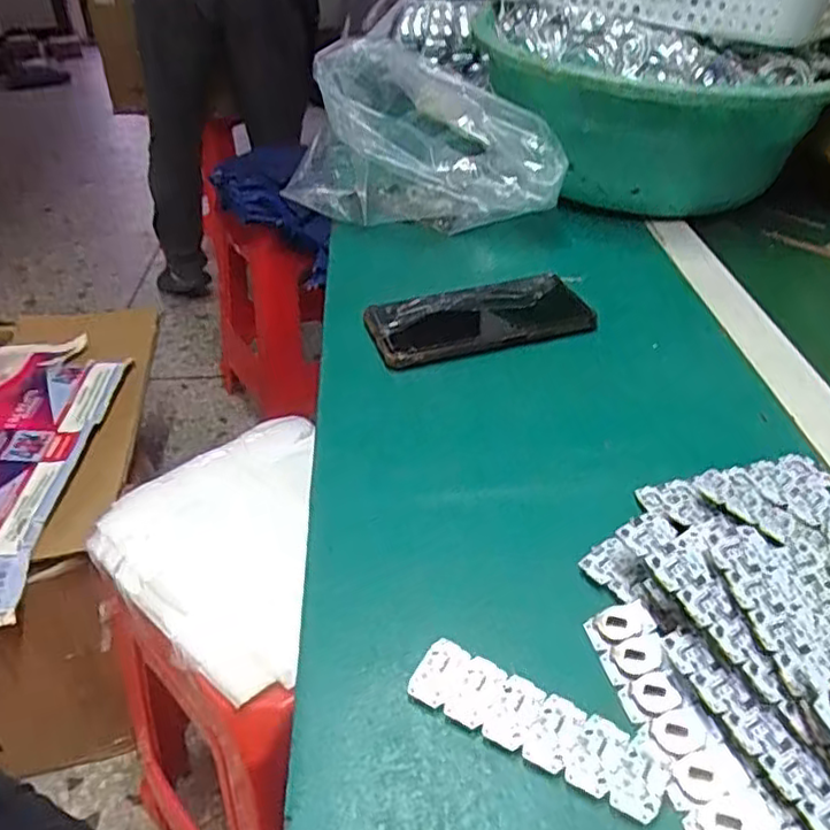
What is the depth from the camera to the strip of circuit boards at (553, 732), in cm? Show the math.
Opposite edges: (419, 661), (664, 794)
Real size across the line of sight ≈ 11.4 cm
Size in the image = √((664 - 419)² + (794 - 661)²) = 279 px
Focal length ≈ 740 px
Depth = focal length · real size / size in the image = 740 · 11.4 / 279 = 30.2 cm
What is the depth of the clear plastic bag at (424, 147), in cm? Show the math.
Opposite edges: (284, 190), (562, 188)
Real size across the line of sight ≈ 25.2 cm
Size in the image = √((562 - 284)² + (190 - 188)²) = 278 px
Depth = focal length · real size / size in the image = 740 · 25.2 / 278 = 67.1 cm
